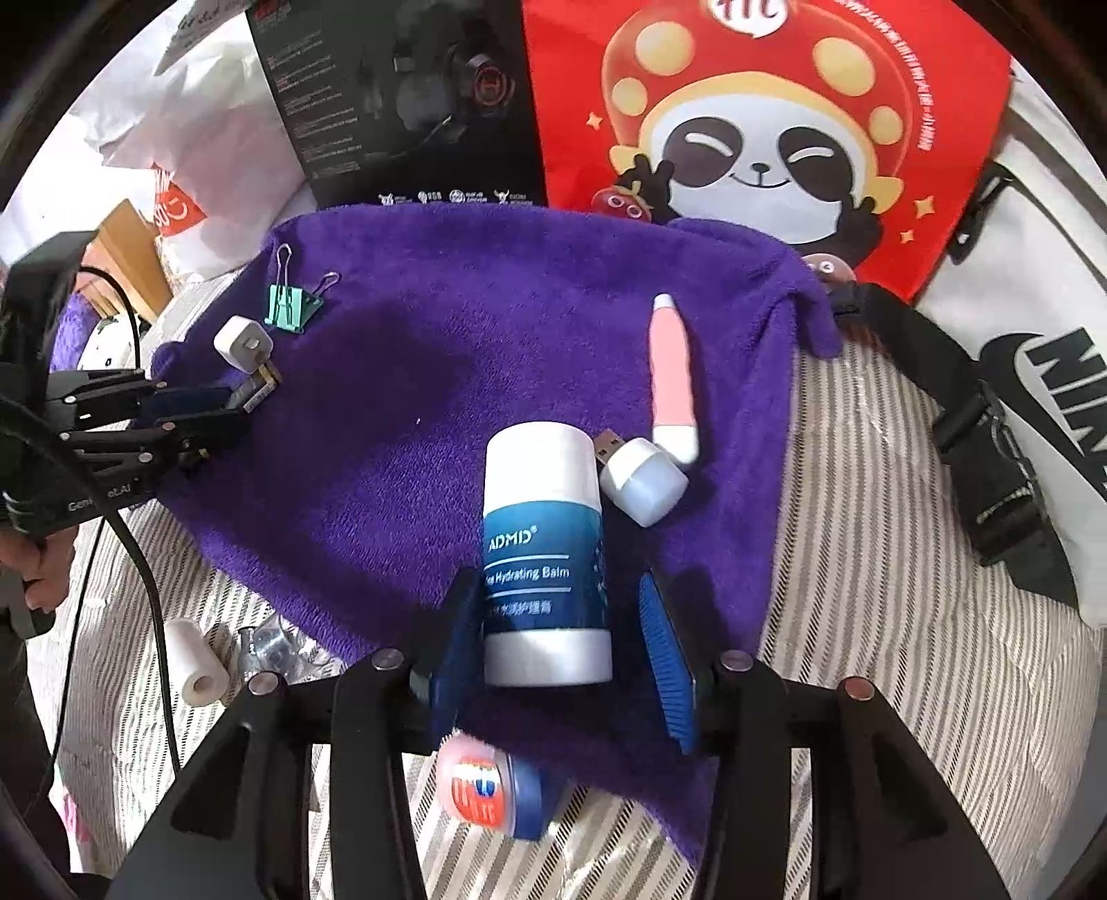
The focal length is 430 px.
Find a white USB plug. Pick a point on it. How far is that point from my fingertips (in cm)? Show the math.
Where the fingertips would meet: at (566, 587), depth ≈ 12.9 cm
White USB plug: at (644, 482), depth ≈ 13.1 cm
Ahead = object depth − fingertip depth = 13.1 − 12.9 = 0.2 cm
Right of the fingertips ≈ 2.4 cm
Down from the fingertips ≈ -3.3 cm
Total distance = √(ahead² + right² + down²) = √(0.2² + 2.4² + (-3.3)²) = 4.1 cm
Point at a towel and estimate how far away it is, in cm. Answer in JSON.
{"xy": [430, 388], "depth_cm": 18.1}
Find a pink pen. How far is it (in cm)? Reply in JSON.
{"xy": [672, 374], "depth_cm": 16.0}
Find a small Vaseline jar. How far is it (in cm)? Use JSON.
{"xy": [485, 790], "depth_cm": 9.6}
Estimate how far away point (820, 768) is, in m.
0.054
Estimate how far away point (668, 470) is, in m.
0.133
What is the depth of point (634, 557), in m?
0.140
